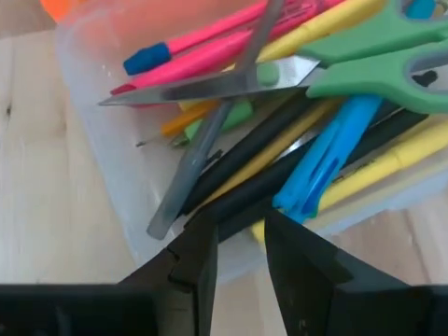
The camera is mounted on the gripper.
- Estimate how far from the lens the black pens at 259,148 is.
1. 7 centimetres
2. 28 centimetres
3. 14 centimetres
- 3
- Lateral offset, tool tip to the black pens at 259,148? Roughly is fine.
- right: 1 centimetre
